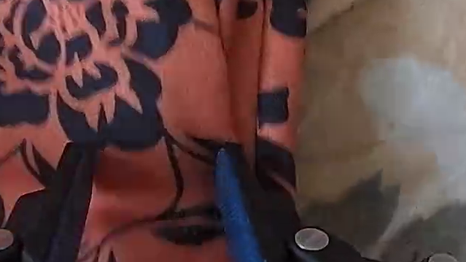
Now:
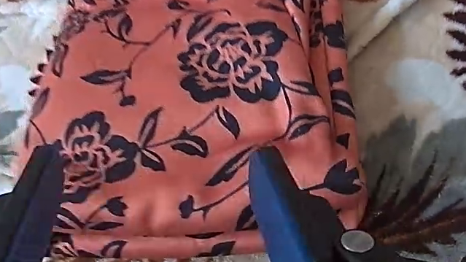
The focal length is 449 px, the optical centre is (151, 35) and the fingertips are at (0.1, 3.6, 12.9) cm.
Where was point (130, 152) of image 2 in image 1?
out of view
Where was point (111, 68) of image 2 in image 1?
out of view
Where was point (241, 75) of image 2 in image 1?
[76, 77]
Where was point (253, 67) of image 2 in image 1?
[103, 67]
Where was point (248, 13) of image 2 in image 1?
out of view
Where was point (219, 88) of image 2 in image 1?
[31, 96]
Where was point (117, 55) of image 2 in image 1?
out of view
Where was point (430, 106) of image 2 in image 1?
[428, 165]
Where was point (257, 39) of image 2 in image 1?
[123, 1]
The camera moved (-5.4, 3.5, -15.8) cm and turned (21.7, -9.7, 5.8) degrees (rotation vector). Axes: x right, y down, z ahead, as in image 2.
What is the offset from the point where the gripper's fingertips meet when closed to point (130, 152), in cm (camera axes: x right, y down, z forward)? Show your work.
Match in image 1: out of view, so can't triangulate
Depth ~ 27.3 cm
Right of the camera = (x - centre x) * depth / focal length = (130 - 151) * 27.3 / 449 = -1.3 cm
Down from the camera = (y - centre y) * depth / focal length = (152 - 35) * 27.3 / 449 = 7.1 cm
Offset = (right, down, depth) - fingertips = (-1.3, 7.1, 27.3) - (0.1, 3.6, 12.9) = (-1.4, 3.5, 14.4) cm
If I closed now, would that point be between the fingertips? no
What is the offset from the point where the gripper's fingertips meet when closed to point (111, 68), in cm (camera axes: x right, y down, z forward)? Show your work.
Match in image 1: out of view, so can't triangulate
Depth ~ 32.8 cm
Right of the camera = (x - centre x) * depth / focal length = (111 - 151) * 32.8 / 449 = -2.9 cm
Down from the camera = (y - centre y) * depth / focal length = (68 - 35) * 32.8 / 449 = 2.4 cm
Offset = (right, down, depth) - fingertips = (-2.9, 2.4, 32.8) - (0.1, 3.6, 12.9) = (-3.0, -1.2, 19.9) cm
If I closed now, would that point be between the fingertips? no
